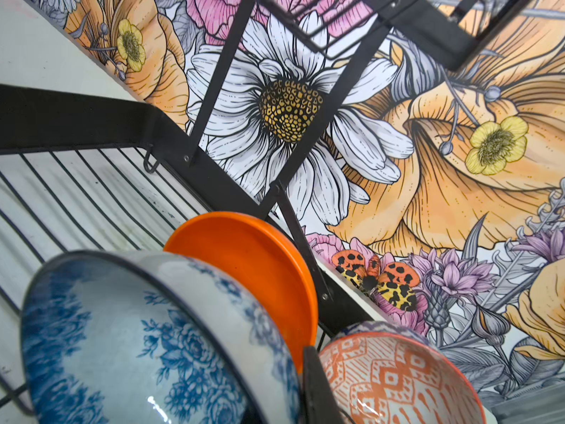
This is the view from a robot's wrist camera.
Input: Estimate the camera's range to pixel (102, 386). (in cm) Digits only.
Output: 10.6
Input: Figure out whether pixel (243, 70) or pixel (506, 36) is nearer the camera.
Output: pixel (506, 36)
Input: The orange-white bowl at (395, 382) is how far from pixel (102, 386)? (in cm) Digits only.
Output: 19.9
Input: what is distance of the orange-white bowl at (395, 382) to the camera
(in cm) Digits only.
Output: 18.5
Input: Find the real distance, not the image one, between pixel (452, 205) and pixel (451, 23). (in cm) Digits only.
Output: 24.0
